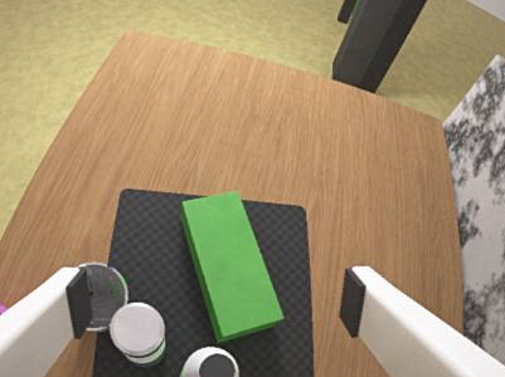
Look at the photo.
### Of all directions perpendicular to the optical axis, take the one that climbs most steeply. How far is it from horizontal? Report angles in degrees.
34 deg

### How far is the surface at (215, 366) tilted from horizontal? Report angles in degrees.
0 deg

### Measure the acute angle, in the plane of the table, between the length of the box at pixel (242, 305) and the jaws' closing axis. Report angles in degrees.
74 deg

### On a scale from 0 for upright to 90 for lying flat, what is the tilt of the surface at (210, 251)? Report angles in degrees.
90 deg

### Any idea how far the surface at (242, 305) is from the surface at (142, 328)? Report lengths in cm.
15 centimetres

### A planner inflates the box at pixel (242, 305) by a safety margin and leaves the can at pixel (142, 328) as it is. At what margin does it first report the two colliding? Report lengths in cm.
7 centimetres

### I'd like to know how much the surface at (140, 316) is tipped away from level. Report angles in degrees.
0 deg

